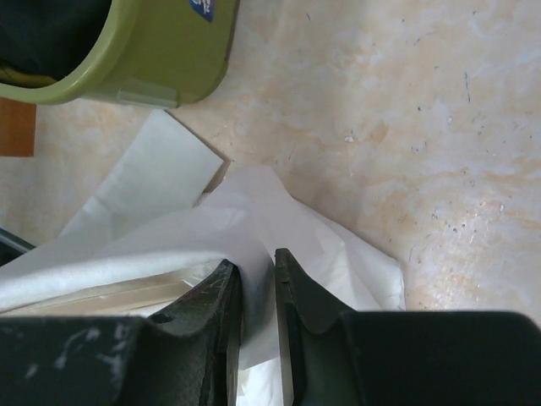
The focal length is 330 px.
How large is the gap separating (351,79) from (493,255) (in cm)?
19.5

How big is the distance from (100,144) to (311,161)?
10.57 inches

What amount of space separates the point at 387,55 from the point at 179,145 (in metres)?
0.228

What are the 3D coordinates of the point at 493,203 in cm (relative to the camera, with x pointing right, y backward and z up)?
(18.6, -27.3, 0.2)

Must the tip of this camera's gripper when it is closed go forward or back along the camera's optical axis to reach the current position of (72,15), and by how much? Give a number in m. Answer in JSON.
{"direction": "forward", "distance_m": 0.044}

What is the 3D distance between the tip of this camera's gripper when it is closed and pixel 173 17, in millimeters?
178

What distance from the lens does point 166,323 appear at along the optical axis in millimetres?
65

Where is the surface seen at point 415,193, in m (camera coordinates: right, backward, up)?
(0.129, -0.293, 0.011)

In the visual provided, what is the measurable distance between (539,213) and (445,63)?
14.3cm

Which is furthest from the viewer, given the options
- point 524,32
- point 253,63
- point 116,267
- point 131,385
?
point 253,63

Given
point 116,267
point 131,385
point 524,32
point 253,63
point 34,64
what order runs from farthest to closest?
point 253,63 > point 524,32 > point 34,64 > point 116,267 > point 131,385

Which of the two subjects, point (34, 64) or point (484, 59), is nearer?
point (34, 64)

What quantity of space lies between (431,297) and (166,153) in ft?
1.017

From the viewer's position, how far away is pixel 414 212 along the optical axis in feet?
0.968

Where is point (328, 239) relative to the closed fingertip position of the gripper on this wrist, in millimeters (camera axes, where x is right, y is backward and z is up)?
(53, -134, -9)

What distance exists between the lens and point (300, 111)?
1.047ft

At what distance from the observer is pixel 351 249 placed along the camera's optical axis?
30.1 centimetres

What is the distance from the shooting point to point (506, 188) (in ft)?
0.882

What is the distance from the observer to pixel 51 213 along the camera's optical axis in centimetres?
45.5

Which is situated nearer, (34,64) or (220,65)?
(34,64)

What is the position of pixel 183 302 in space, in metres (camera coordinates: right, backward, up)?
(-0.022, -0.083, -0.024)

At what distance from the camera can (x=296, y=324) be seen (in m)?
0.071

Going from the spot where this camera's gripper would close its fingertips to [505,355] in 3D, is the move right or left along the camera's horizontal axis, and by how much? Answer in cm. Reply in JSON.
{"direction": "right", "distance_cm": 2.7}

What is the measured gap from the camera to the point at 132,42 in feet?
0.652

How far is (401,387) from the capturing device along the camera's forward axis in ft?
0.098

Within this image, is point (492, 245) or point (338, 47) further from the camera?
point (338, 47)

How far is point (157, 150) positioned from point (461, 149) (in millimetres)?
309
